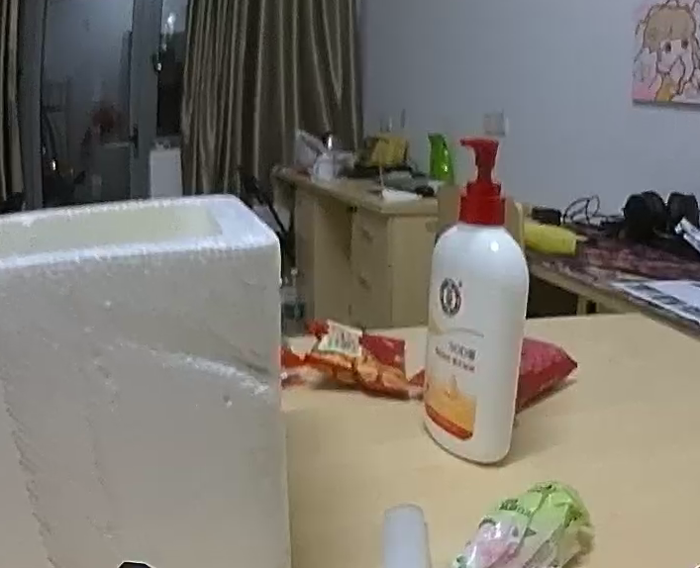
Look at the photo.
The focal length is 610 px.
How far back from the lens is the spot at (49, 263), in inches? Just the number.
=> 7
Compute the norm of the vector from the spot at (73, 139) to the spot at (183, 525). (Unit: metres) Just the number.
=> 3.78
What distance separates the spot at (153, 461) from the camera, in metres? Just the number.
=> 0.21
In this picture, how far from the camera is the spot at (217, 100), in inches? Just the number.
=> 137
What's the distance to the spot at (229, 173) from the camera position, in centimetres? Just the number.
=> 358
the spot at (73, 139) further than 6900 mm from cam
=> No.
